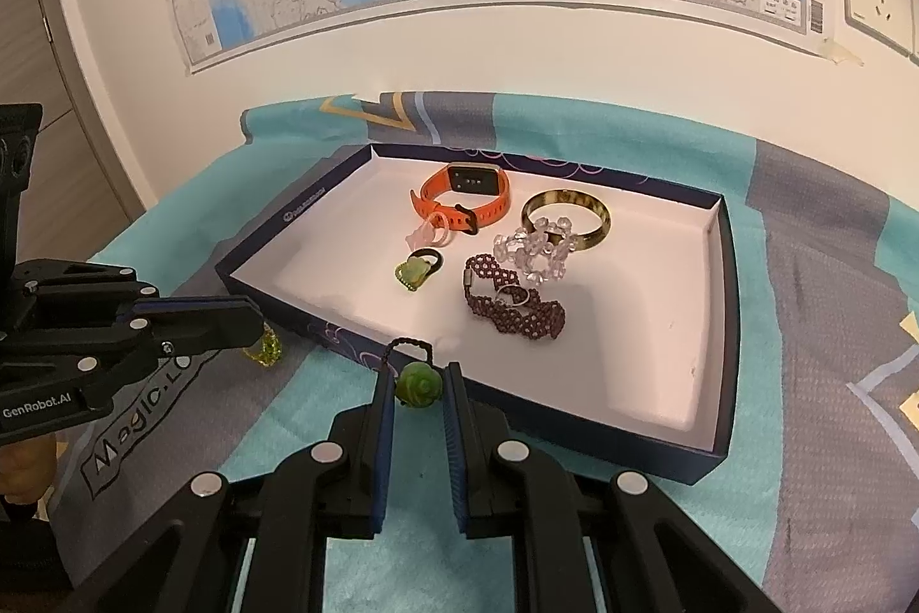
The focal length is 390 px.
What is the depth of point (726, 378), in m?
0.123
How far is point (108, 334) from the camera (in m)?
0.101
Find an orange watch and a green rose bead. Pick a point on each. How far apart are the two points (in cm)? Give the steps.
Orange watch: at (471, 179), depth ≈ 28.9 cm
Green rose bead: at (418, 386), depth ≈ 12.4 cm
Gap in the image plane ≈ 12.0 cm
Depth gap = 28.9 − 12.4 = 16.5 cm
Total distance = √(gap in the image plane² + depth gap²) = √(12.0² + 16.5²) = 20.4 cm
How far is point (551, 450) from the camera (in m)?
0.146
